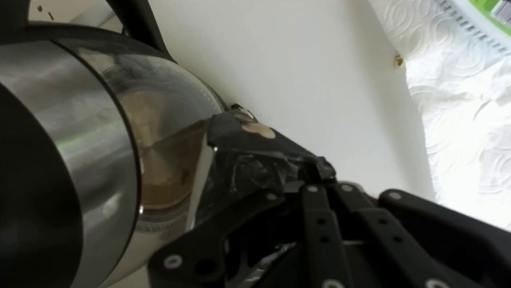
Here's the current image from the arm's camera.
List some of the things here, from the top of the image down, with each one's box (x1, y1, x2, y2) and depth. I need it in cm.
white paper towel: [370, 0, 511, 230], 24.8 cm
glass electric kettle: [0, 0, 225, 288], 11.9 cm
white plastic basket: [436, 0, 511, 56], 23.2 cm

